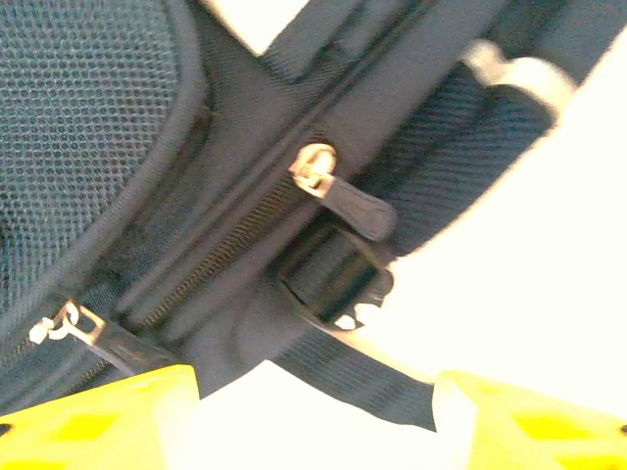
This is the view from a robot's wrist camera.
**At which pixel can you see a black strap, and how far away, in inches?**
362,372, 6.8 inches

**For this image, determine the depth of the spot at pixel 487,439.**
2.6 inches

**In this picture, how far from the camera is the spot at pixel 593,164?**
6.7 inches

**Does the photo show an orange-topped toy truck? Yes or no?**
no

